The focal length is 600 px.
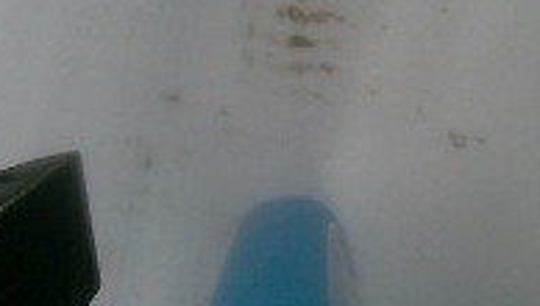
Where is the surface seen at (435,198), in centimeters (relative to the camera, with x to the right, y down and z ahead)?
(7.5, 2.1, 26.6)

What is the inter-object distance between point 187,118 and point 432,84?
108 mm

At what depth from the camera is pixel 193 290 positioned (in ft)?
0.943

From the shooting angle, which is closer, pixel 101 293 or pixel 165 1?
pixel 165 1

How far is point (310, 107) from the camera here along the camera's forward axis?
26.2 cm

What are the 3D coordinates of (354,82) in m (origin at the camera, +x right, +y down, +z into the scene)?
(0.037, -0.031, 0.258)

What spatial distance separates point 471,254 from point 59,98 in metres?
0.197

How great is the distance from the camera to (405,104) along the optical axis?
0.845ft

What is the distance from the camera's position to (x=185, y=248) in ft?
0.928

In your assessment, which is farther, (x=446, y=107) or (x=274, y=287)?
(x=446, y=107)

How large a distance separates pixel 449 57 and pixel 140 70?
133 mm

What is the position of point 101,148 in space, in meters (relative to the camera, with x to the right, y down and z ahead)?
(-0.074, -0.002, 0.276)

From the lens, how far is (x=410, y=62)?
0.831 ft

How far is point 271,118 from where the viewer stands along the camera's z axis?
0.265 metres

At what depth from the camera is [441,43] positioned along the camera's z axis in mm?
250

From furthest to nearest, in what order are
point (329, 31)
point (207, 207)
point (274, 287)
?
point (207, 207)
point (329, 31)
point (274, 287)

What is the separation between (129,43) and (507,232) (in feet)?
0.615

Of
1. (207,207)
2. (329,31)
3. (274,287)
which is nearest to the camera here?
(274,287)

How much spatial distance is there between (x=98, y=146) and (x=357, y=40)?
0.405 ft

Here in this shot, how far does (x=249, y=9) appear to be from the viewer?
256 millimetres

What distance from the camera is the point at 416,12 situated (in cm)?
24.9

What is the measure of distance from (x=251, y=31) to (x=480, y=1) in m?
0.097
